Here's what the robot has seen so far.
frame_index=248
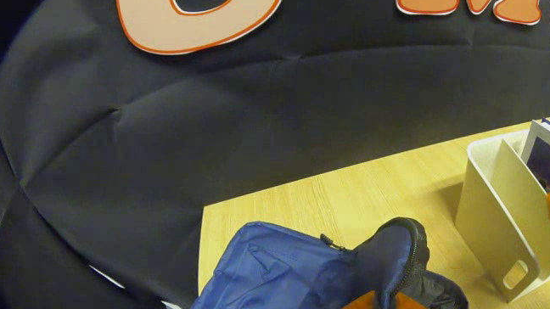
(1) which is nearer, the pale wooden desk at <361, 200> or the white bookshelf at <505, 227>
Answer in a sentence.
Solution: The nearer one is the white bookshelf.
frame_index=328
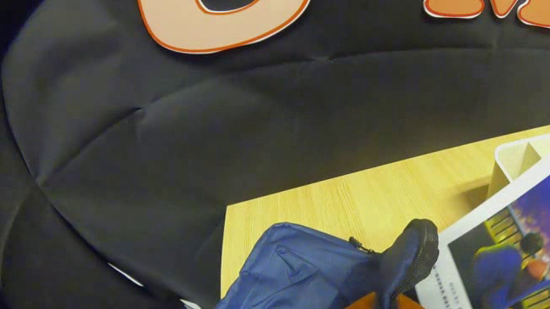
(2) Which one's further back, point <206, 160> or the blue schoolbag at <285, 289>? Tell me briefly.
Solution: Point <206, 160>.
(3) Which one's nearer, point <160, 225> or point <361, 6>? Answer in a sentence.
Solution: Point <361, 6> is the nearer one.
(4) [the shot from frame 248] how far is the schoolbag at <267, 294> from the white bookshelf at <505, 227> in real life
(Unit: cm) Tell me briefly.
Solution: Somewhere around 34.8 cm.
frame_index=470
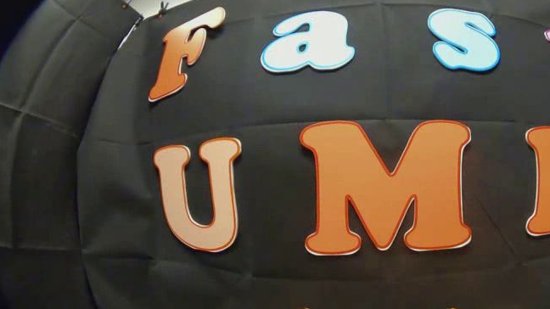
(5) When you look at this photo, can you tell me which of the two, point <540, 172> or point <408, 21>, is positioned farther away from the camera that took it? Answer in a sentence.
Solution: The farther one is point <408, 21>.
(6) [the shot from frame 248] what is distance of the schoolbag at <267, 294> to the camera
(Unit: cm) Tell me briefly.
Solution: Looks like 32.9 cm.
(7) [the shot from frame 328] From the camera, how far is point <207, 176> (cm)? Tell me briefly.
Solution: 60.5 cm or so.
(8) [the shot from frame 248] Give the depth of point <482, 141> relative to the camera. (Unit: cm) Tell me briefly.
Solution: Estimated at 32.8 cm.
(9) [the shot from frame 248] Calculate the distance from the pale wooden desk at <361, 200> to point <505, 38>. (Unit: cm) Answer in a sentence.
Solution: I'd say 52.5 cm.
